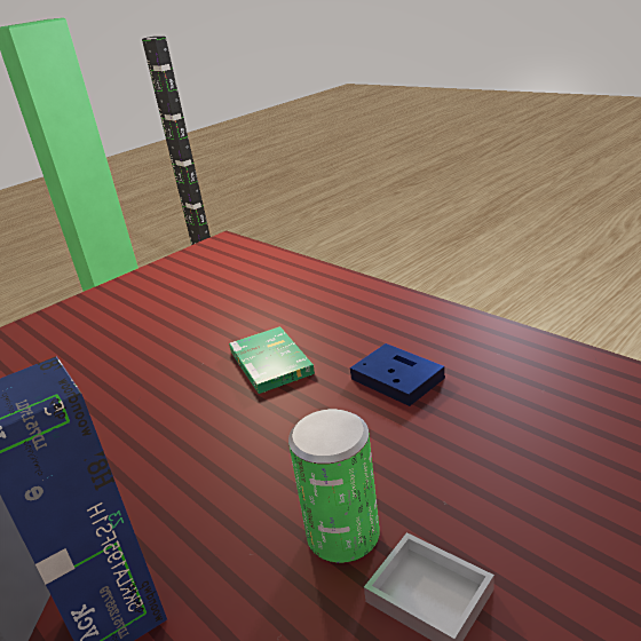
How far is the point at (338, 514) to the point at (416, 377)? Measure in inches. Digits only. 10.4
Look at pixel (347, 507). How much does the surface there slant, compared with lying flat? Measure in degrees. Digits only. 90
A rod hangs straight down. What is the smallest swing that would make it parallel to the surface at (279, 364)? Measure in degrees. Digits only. 90
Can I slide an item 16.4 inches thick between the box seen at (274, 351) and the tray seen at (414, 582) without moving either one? No
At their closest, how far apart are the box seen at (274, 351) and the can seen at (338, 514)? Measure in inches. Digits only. 8.6
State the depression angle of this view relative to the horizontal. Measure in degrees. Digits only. 29
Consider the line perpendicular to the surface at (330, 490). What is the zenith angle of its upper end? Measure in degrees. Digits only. 90
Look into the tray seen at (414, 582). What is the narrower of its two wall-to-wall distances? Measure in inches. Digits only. 2.2
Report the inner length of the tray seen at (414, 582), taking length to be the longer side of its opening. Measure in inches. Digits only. 2.8
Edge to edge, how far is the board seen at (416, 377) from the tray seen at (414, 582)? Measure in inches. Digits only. 7.8
